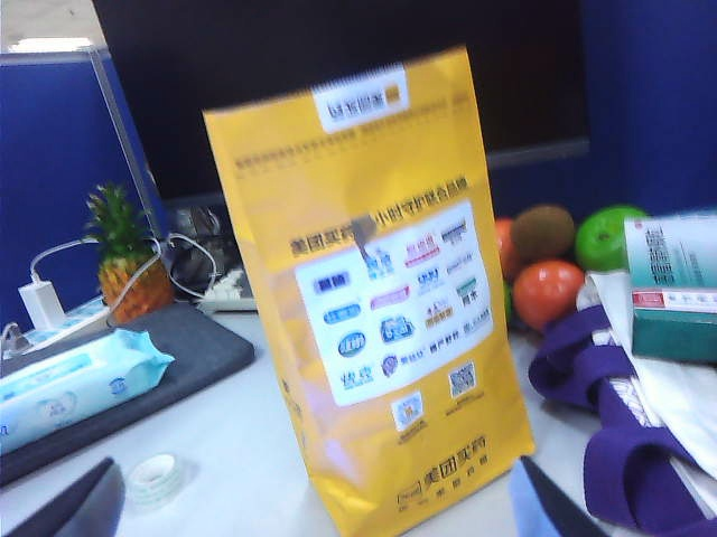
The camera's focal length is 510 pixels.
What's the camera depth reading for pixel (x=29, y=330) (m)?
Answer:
0.813
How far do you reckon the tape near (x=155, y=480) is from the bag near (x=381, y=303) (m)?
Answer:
0.292
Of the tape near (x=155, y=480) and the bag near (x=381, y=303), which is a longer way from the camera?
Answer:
tape
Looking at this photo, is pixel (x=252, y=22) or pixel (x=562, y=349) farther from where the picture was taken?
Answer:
pixel (x=252, y=22)
